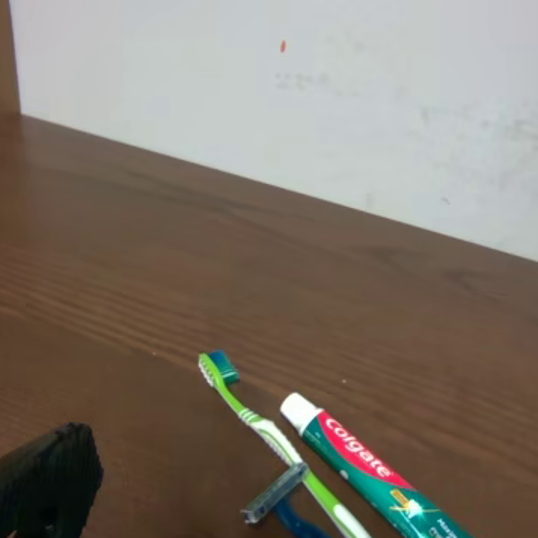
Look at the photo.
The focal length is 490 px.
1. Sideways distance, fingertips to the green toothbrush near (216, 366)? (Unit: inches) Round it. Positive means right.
-3
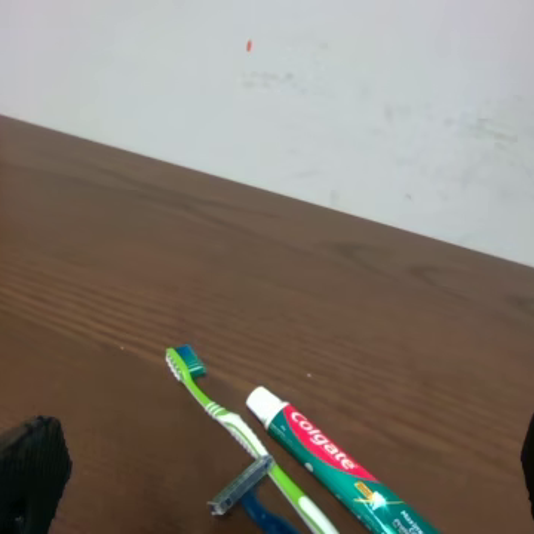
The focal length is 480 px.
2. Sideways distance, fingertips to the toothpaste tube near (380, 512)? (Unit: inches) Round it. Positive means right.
+2
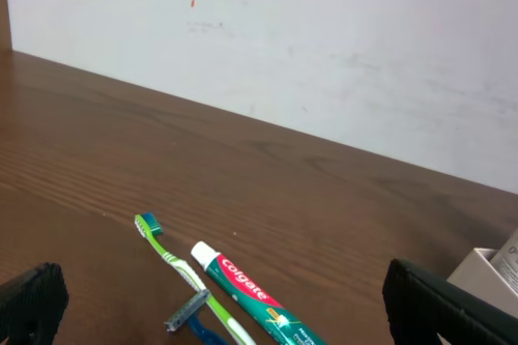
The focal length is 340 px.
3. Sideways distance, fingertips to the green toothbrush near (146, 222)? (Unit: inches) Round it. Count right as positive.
-3
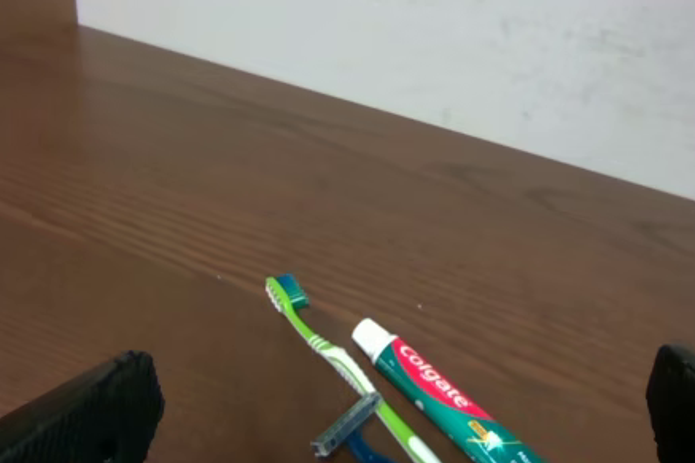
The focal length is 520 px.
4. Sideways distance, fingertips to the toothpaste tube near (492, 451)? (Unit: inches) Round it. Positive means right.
+2
